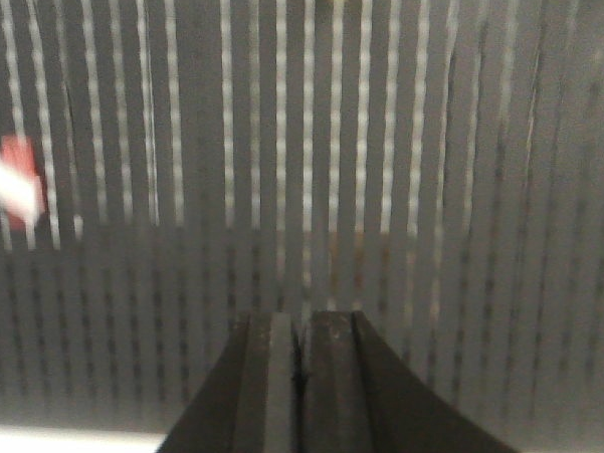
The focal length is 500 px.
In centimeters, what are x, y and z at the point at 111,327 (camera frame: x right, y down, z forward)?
(-12.7, 6.8, 33.4)

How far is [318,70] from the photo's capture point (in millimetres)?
293

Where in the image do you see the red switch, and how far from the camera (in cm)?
[11, 182], 31.3 cm

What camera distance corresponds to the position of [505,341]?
0.32 m

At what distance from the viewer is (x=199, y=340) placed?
13.05 inches

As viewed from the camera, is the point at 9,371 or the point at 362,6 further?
the point at 9,371

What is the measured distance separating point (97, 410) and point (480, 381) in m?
0.26

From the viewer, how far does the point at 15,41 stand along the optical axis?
30.0 centimetres

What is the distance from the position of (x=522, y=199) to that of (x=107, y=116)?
0.26 m

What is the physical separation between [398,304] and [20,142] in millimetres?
259

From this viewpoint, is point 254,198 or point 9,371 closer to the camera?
point 254,198

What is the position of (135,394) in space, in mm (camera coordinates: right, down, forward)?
(-113, 114, 342)

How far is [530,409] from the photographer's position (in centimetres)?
32.8

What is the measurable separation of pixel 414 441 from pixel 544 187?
0.895 ft

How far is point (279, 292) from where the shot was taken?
32.2 centimetres

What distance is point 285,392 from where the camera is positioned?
83 mm

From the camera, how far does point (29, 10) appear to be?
0.972 ft

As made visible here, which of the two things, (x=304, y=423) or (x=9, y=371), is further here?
(x=9, y=371)
